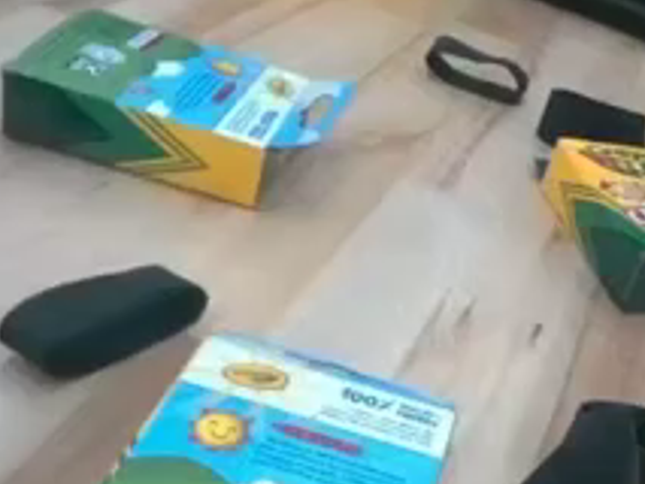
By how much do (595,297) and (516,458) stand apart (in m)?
0.11

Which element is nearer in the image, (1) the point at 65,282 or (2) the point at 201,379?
(2) the point at 201,379

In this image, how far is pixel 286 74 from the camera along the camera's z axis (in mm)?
436

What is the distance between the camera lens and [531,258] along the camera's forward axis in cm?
40.2

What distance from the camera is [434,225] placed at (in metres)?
0.41

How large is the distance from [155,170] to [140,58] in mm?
52

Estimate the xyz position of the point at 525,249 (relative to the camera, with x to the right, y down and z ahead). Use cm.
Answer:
(8.5, 0.3, 40.9)

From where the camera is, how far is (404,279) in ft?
1.23

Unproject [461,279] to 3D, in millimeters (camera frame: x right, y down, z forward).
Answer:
(54, 15, 381)

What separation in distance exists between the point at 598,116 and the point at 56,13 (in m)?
0.26

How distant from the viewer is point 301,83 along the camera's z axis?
43.1 centimetres

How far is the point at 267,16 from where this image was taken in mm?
558

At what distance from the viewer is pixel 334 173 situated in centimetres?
43.2

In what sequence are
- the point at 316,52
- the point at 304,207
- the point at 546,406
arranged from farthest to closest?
the point at 316,52 → the point at 304,207 → the point at 546,406

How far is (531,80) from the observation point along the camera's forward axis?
1.865 ft

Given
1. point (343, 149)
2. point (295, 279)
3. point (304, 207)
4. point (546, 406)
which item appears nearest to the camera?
point (546, 406)

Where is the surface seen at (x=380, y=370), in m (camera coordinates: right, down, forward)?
(0.020, 0.043, 0.329)

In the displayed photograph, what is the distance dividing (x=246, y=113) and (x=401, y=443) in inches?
7.02

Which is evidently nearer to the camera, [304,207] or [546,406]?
[546,406]

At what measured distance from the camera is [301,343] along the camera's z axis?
0.33 metres

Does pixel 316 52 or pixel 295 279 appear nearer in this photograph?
pixel 295 279

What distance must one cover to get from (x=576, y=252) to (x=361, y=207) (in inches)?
3.68

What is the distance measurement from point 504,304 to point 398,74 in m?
0.20
